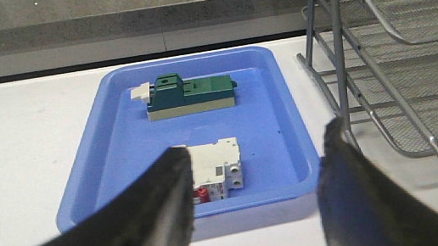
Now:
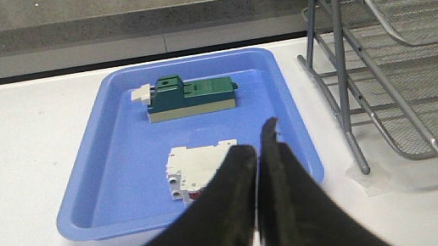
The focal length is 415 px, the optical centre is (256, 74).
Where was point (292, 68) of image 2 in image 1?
[291, 66]
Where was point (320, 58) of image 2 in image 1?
[319, 56]
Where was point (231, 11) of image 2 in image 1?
[230, 10]
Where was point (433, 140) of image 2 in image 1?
[431, 138]
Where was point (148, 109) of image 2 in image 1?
[148, 108]
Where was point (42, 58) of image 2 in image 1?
[41, 57]
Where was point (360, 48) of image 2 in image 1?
[359, 47]
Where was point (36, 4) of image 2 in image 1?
[36, 3]
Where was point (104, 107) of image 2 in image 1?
[104, 105]
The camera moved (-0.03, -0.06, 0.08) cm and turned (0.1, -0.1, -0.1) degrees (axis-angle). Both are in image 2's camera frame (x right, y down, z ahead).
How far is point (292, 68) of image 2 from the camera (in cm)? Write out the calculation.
Match in image 1: (291, 66)
Lens distortion: small
With the camera's turn undone = (291, 66) rotated by (-0.1, 0.1, 0.1) degrees = (292, 67)
Disparity in y = 67 - 68 = -1 px, too small to triangulate
Depth: about 66.6 cm
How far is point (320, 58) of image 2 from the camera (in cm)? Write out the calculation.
Match in image 1: (319, 56)
Lens distortion: small
With the camera's turn undone = (319, 56) rotated by (-0.1, 0.1, 0.1) degrees = (320, 57)
Disparity in y = 57 - 58 = -1 px, too small to triangulate
Depth: about 66.1 cm
